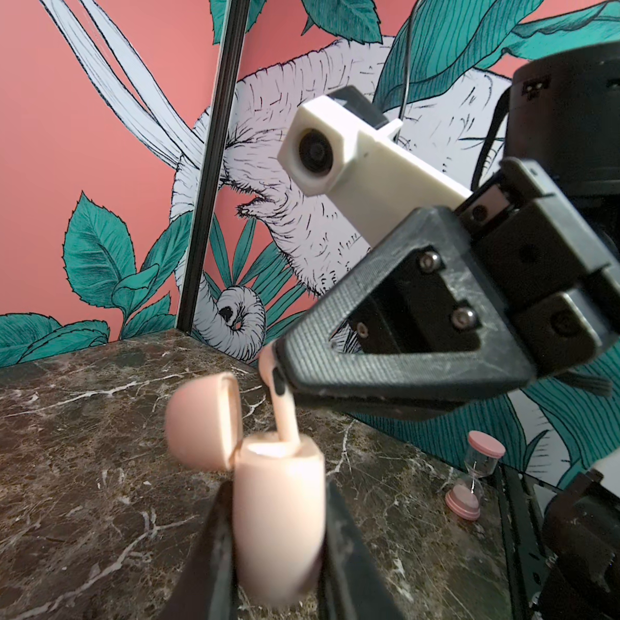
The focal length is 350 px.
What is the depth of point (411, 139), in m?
0.644
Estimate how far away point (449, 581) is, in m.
0.372
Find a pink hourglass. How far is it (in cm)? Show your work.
Pixel: (485, 450)
Opposite edges: (458, 514), (489, 435)
Size in pixels = sqrt((489 - 458)**2 + (514 - 435)**2) = 85 px
Physical size ~ 11.1 cm
Distance = focal length * physical size / size in pixels = 350 * 11.1 / 85 = 45.7 cm
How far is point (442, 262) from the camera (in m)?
0.121
